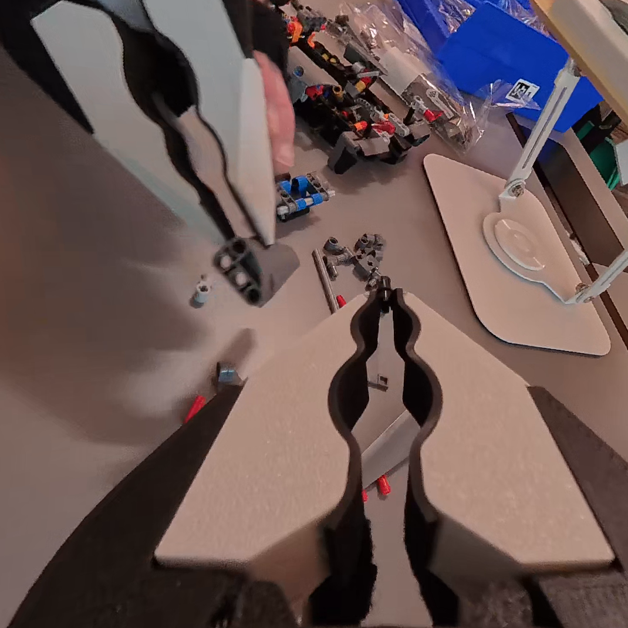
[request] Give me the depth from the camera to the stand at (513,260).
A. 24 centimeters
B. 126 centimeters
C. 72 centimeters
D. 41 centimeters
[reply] D
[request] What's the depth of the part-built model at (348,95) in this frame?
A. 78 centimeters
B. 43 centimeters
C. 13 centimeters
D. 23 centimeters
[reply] B
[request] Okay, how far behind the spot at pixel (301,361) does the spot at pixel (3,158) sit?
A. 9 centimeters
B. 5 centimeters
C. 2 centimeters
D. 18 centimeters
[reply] D
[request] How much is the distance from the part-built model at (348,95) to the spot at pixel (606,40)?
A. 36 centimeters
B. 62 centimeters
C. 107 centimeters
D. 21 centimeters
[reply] D
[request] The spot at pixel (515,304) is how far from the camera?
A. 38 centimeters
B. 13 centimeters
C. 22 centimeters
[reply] A
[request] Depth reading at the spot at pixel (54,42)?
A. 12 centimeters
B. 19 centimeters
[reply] B
